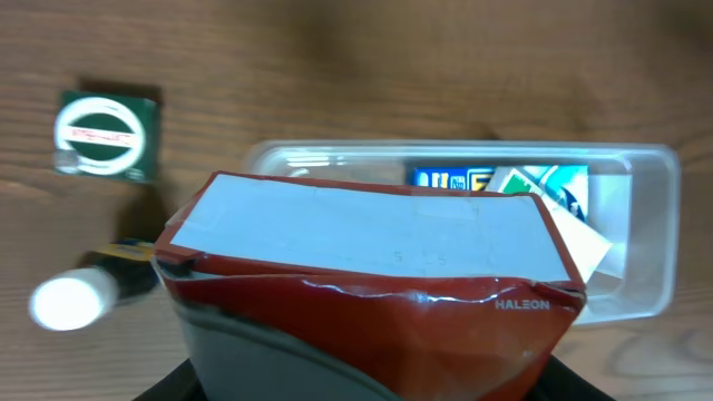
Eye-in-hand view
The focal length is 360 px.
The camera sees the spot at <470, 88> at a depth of 342mm.
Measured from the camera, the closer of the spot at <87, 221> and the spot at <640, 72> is the spot at <87, 221>.
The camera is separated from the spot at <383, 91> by 327mm.
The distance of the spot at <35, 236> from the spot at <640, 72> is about 582mm.
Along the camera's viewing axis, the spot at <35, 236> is 284mm out.
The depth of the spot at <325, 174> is 322mm.
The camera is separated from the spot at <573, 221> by 304mm.
